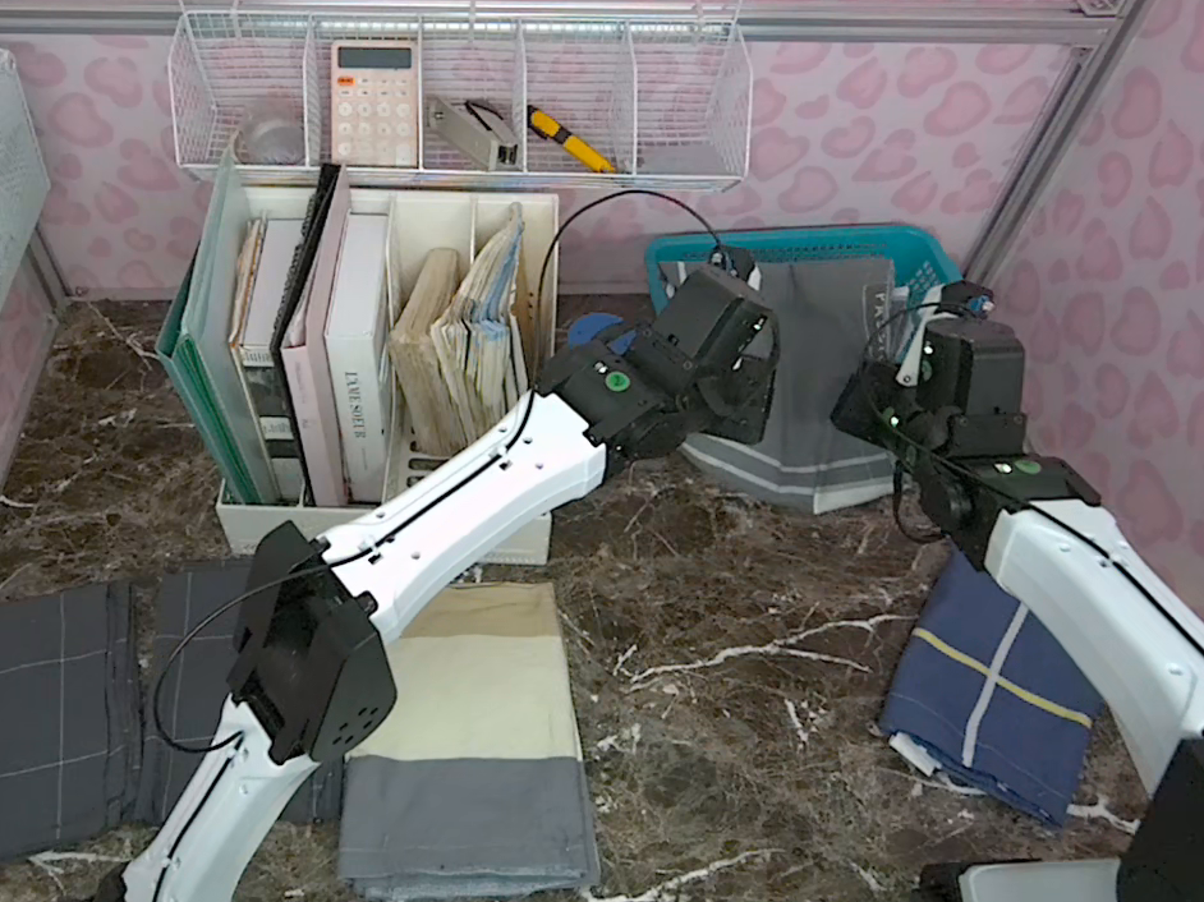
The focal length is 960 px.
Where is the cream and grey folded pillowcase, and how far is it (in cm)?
(476, 788), 83.0 cm
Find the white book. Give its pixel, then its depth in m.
(357, 334), 0.833 m
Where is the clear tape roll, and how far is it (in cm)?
(279, 145), 100.0 cm
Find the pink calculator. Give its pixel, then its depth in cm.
(376, 118), 96.6 cm
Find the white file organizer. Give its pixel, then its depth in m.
(387, 326), 0.933 m
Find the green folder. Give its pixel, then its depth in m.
(194, 351), 0.771 m
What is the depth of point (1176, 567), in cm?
94.1
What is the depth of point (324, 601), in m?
0.600
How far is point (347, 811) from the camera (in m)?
0.814
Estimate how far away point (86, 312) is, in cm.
122.9
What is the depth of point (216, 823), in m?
0.598
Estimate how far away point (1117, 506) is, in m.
1.015
